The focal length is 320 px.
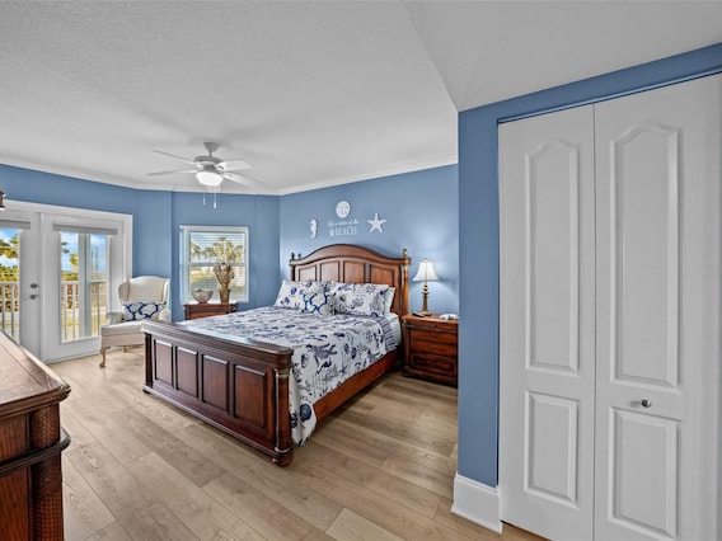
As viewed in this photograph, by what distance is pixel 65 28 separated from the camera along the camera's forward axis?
1.68 metres

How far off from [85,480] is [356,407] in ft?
6.51

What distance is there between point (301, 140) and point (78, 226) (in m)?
3.47

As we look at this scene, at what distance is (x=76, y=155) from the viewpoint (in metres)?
3.62

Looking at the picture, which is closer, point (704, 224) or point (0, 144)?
point (704, 224)

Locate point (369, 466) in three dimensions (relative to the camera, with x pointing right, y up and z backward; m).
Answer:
(0.05, -1.30, -2.15)

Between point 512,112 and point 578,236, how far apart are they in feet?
2.28

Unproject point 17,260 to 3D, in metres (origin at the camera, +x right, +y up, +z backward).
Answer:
(-4.29, 0.12, -3.82)

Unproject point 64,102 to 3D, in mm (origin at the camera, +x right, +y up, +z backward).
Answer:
(-2343, 1327, -2435)

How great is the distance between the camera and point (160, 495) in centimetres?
181

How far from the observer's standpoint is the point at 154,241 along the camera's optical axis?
16.3 ft

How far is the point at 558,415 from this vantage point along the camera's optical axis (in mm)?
1588

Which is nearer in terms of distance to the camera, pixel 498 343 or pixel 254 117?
pixel 498 343

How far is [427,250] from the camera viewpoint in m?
4.18

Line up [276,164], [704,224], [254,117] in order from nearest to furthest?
[704,224], [254,117], [276,164]

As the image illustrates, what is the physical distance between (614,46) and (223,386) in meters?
2.96

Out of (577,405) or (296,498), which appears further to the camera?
(296,498)

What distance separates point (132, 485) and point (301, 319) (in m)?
2.00

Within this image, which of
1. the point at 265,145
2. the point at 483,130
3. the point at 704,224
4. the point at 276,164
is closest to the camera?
the point at 704,224

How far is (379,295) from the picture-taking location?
158 inches

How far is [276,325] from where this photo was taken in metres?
3.21

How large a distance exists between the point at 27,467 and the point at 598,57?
240 centimetres

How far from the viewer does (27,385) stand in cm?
88
